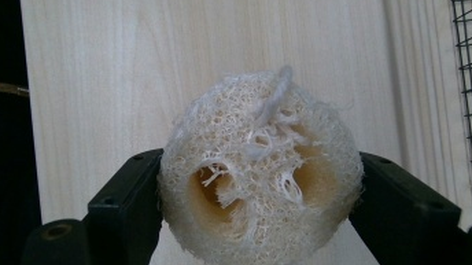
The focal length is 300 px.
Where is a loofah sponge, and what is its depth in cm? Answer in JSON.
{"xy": [261, 173], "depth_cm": 7.3}
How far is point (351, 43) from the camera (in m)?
0.17
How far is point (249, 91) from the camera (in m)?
0.07
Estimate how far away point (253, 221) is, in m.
0.07
